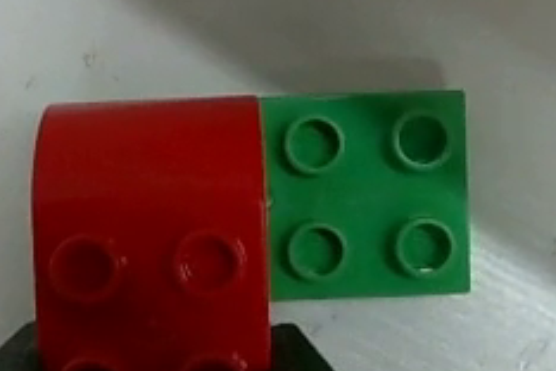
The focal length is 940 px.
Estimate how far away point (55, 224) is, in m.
0.126
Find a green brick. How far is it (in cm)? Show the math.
Pixel: (367, 167)
Edge pixels: (363, 96), (370, 295)
Apparent span = sqrt((370 - 363)^2 + (295 - 96)^2) = 199 px
Physical span ≈ 3.0 cm
Depth = focal length * physical span / apparent span = 940 * 3.0 / 199 = 14.2 cm
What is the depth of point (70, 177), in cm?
12.7
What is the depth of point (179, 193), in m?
0.125
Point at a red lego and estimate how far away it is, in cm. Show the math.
Pixel: (150, 227)
Edge pixels: (36, 313), (266, 302)
Apparent span = sqrt((266 - 36)^2 + (313 - 302)^2) = 230 px
Physical span ≈ 3.1 cm
Depth = focal length * physical span / apparent span = 940 * 3.1 / 230 = 12.7 cm
